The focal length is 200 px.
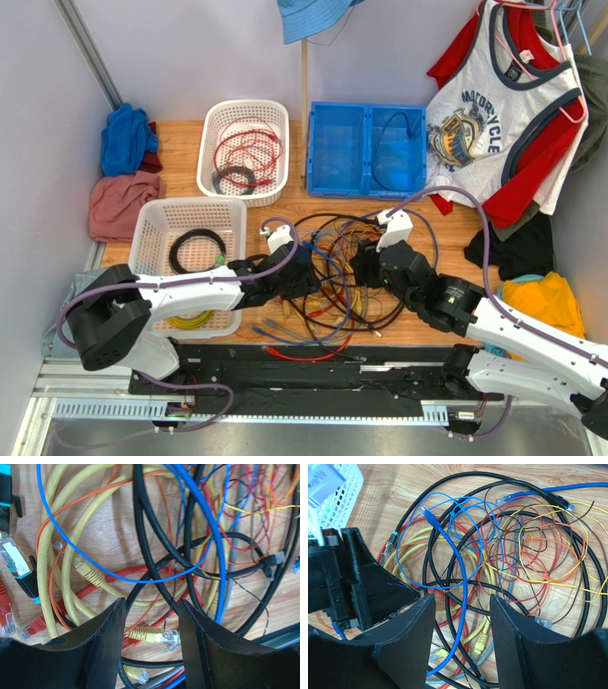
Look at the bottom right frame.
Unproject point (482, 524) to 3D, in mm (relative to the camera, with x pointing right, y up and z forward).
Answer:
(38, 80, 311)

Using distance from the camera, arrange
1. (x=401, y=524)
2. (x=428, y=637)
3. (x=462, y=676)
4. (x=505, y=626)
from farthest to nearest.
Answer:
(x=401, y=524) → (x=462, y=676) → (x=428, y=637) → (x=505, y=626)

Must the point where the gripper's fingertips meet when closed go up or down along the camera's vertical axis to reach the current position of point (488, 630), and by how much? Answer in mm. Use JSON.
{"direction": "down", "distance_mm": 62}

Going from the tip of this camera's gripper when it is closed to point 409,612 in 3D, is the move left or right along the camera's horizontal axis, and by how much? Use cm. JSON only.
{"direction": "left", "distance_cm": 2.7}

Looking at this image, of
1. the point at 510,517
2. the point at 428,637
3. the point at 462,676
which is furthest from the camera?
the point at 510,517

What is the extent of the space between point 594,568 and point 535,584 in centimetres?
8.2

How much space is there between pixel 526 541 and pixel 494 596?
0.199m

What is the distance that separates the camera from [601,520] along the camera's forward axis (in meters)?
0.284

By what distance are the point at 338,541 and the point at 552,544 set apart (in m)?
0.272

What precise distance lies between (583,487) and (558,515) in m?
0.058

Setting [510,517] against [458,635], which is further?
[510,517]

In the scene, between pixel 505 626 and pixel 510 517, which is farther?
pixel 510 517

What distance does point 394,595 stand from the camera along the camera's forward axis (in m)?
0.236

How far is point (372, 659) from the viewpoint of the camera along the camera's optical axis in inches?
2.01

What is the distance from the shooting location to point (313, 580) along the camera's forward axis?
0.589ft

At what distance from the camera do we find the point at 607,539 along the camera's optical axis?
0.278 metres

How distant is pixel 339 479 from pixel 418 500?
0.176 metres

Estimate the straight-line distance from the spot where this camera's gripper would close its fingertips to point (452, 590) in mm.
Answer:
161

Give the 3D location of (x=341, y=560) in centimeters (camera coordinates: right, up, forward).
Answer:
(-11.1, 1.5, 19.4)

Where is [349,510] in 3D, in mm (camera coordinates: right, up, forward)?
(-202, 122, 375)

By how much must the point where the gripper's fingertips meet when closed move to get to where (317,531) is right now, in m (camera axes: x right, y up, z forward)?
(-0.125, 0.056, 0.026)

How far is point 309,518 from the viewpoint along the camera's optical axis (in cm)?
17.1

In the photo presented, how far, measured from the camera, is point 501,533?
31.4cm

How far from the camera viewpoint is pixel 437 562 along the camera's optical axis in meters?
0.331

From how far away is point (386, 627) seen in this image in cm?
8.5

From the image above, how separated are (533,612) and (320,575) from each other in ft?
0.841
